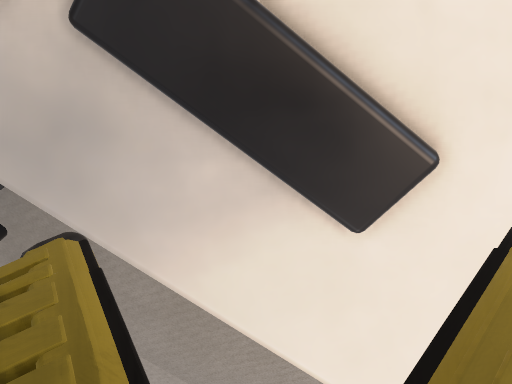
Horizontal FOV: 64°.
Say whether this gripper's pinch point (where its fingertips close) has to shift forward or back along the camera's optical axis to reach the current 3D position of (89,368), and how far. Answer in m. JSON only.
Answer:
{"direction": "back", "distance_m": 0.045}

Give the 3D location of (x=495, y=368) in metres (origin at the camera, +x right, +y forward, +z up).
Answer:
(0.035, 0.060, -0.026)

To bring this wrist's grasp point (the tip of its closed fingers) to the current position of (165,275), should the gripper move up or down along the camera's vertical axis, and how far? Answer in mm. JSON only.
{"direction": "down", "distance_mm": 34}

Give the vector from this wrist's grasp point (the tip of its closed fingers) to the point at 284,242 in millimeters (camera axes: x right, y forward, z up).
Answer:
(7, 124, -10)

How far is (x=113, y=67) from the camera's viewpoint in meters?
0.20

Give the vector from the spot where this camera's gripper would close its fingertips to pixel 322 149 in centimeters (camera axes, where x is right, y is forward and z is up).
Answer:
(2.2, 8.1, 4.1)

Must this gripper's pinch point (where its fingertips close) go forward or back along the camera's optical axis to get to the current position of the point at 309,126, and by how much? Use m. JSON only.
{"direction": "forward", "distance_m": 0.076}

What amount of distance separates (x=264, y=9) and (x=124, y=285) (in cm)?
122.4

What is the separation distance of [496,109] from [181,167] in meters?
0.16

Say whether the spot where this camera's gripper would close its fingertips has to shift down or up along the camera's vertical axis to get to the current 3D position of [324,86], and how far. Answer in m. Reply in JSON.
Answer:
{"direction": "up", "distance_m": 0.067}

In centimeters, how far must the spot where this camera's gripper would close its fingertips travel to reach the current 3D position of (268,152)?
9.4

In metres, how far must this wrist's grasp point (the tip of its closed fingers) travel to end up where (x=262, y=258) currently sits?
0.13

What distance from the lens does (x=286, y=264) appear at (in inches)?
9.76

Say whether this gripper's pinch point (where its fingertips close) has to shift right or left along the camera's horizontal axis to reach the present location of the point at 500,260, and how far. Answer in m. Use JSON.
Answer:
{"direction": "right", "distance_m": 0.040}

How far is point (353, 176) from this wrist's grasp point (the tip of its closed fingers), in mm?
98

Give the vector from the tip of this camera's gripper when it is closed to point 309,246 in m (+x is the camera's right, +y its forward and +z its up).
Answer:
(0.021, 0.124, -0.012)

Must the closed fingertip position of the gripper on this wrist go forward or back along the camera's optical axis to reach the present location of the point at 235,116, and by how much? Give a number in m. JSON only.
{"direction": "forward", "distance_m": 0.078}

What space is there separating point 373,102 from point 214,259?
132 mm

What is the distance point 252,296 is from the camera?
0.26 metres

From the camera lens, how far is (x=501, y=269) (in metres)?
0.08
